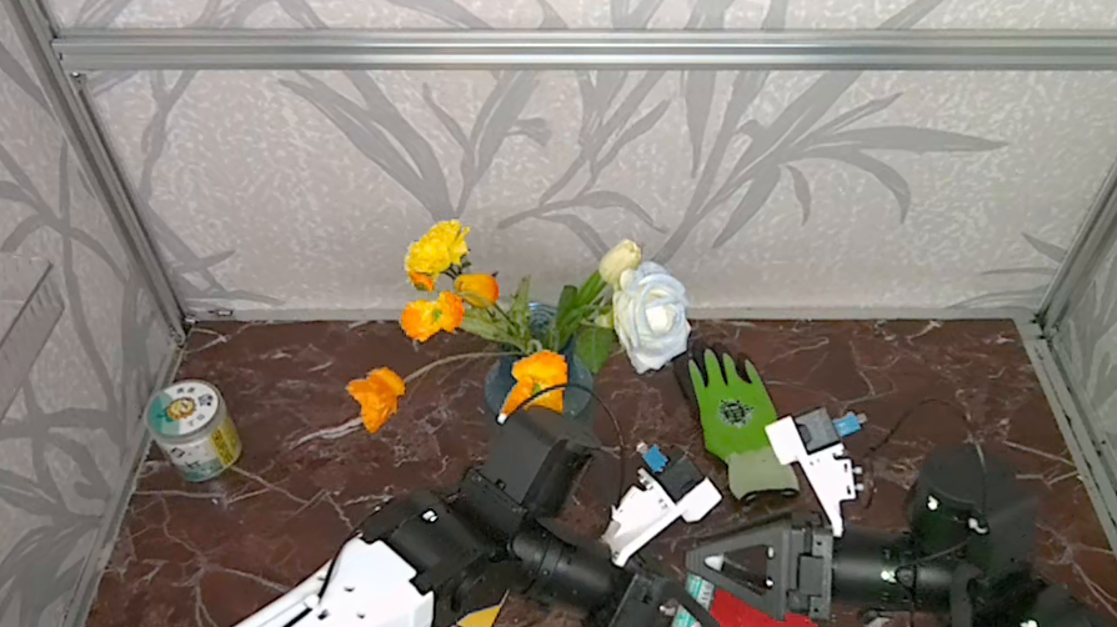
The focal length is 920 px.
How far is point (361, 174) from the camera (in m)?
1.106
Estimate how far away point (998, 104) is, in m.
1.044
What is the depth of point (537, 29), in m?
0.965
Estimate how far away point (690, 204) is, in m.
1.151
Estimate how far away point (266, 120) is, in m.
1.048
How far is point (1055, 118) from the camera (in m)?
1.054
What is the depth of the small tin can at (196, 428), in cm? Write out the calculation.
Physical span: about 11.9 cm
Endpoints: (165, 384), (226, 471)
Apparent span = sqrt((226 - 165)^2 + (471 - 384)^2) = 106 px
Depth = focal length * physical span / apparent span = 920 * 11.9 / 106 = 103.3 cm
